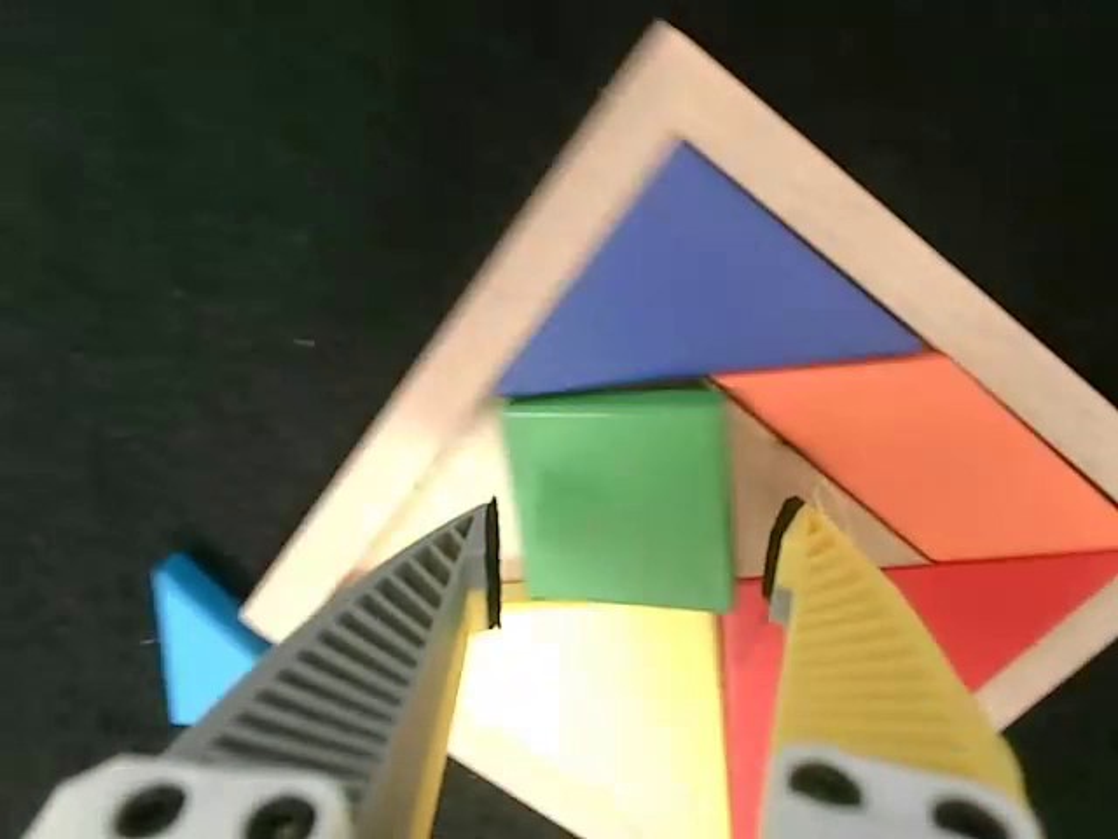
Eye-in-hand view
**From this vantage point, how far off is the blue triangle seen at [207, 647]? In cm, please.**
14.5 cm

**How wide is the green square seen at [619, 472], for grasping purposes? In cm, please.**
3.3 cm

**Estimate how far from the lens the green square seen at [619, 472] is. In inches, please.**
4.7 in

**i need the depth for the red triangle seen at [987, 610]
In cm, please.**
13.5 cm

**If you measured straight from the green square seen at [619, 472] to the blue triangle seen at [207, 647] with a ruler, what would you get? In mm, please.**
84 mm

